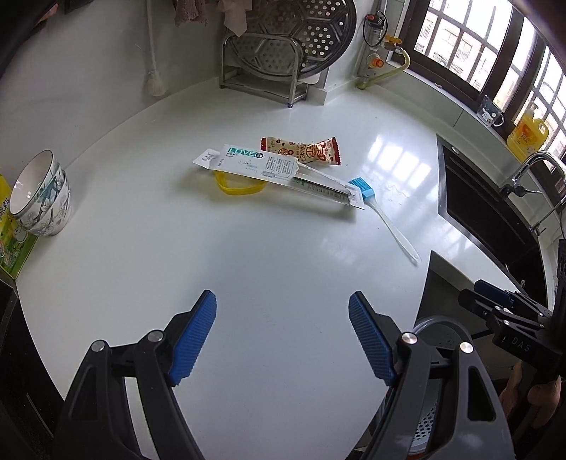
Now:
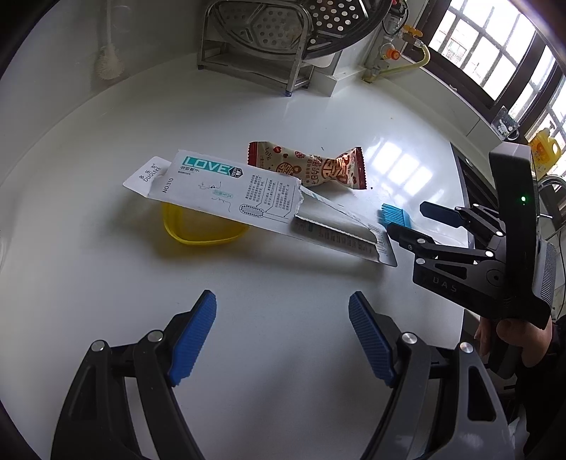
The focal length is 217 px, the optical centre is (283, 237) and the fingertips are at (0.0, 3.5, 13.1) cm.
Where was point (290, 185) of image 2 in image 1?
[291, 161]
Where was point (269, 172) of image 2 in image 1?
[278, 155]
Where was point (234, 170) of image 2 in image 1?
[258, 154]
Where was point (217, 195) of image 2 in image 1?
[249, 167]
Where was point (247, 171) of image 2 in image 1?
[265, 154]
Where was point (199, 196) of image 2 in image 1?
[239, 167]
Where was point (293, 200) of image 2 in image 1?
[293, 168]
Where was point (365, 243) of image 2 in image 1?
[340, 193]
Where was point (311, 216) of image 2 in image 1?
[304, 177]
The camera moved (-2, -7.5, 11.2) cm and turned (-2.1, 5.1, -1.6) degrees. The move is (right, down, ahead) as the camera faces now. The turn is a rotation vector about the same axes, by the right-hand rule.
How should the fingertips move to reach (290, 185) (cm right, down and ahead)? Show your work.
Match in image 1: (291, 161)
Lens distortion: too large to triangulate
Depth ≈ 16.8 cm
Right of the camera = (x - centre x) × depth / focal length = (290 - 283) × 16.8 / 217 = 0.5 cm
Down from the camera = (y - centre y) × depth / focal length = (185 - 237) × 16.8 / 217 = -4.0 cm
From the fingertips = (right, down, depth) - fingertips = (0.5, -4.0, 16.8) - (0.0, 3.5, 13.1) = (0.5, -7.5, 3.7) cm
Between the fingers? no
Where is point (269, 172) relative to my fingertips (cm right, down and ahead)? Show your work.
Match in image 1: (278, 155)
Lens distortion: too large to triangulate
Depth ≈ 16.9 cm
Right of the camera = (x - centre x) × depth / focal length = (269 - 283) × 16.9 / 217 = -1.1 cm
Down from the camera = (y - centre y) × depth / focal length = (172 - 237) × 16.9 / 217 = -5.1 cm
From the fingertips = (right, down, depth) - fingertips = (-1.1, -5.1, 16.9) - (0.0, 3.5, 13.1) = (-1.1, -8.6, 3.8) cm
Between the fingers? no
